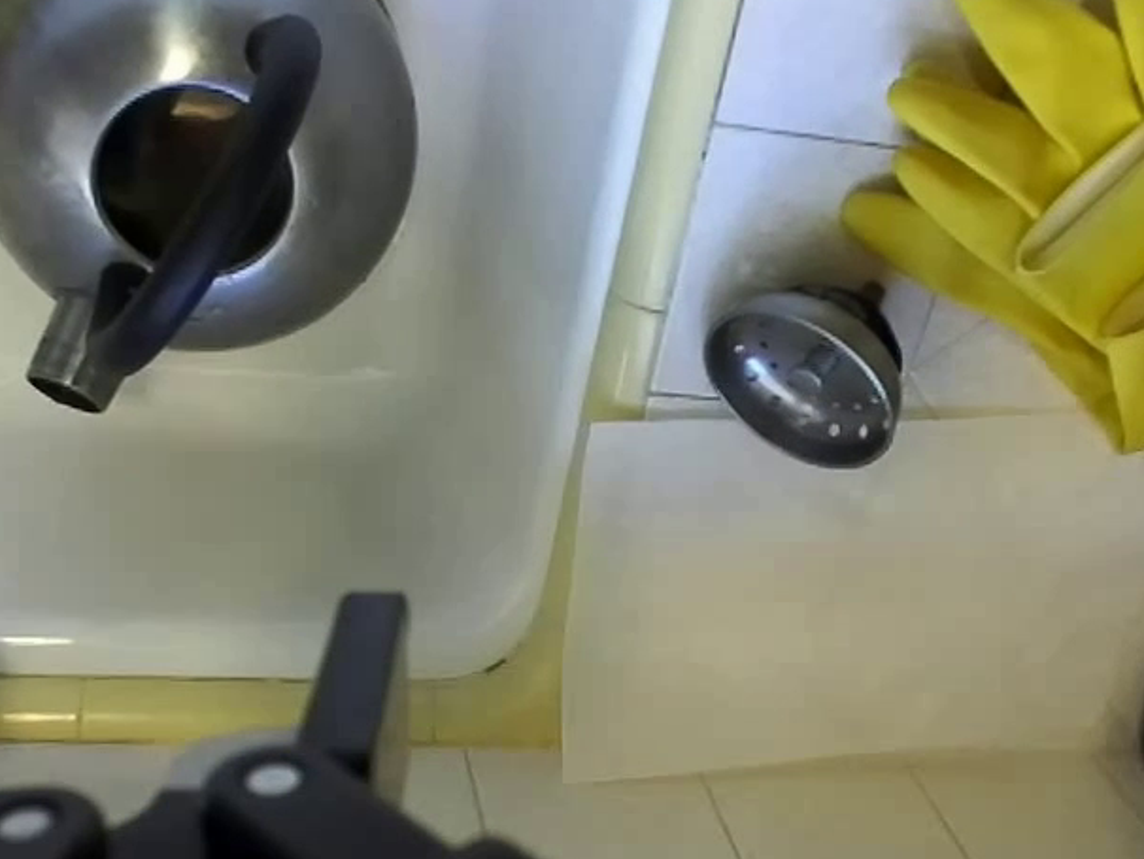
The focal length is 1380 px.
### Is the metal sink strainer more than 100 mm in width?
No

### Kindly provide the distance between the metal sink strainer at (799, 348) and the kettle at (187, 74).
251 mm

